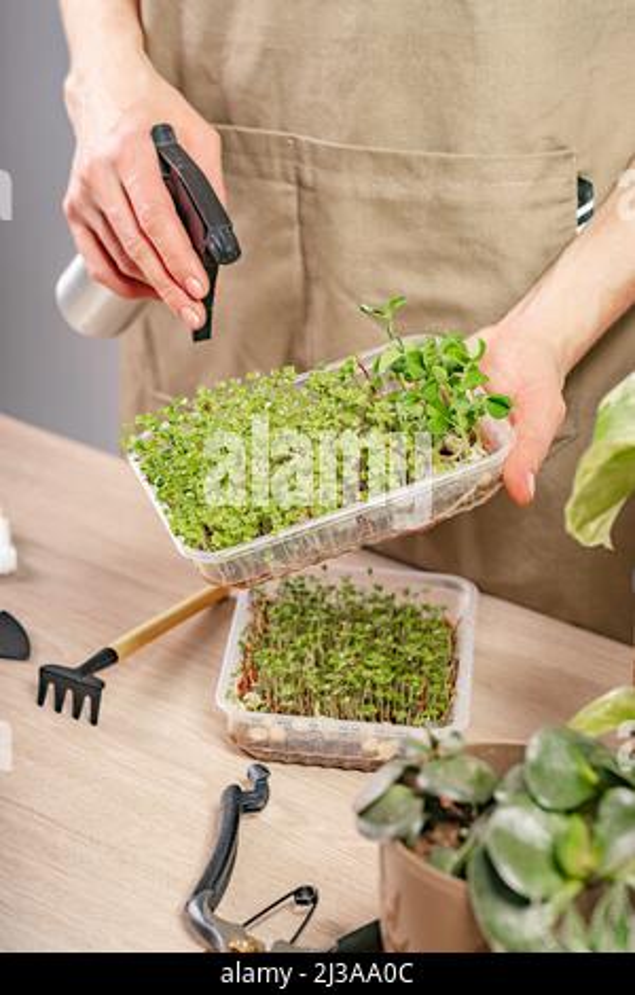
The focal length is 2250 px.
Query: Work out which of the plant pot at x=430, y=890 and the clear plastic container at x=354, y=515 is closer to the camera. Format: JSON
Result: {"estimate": "plant pot"}
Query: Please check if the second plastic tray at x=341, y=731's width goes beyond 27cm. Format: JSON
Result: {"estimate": false}
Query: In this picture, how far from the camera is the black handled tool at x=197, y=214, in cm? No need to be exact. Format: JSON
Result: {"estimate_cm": 126}
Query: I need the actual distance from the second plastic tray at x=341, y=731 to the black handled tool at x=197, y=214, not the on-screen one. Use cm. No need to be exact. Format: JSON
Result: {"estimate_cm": 30}
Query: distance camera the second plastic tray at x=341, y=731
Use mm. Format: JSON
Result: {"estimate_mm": 1186}
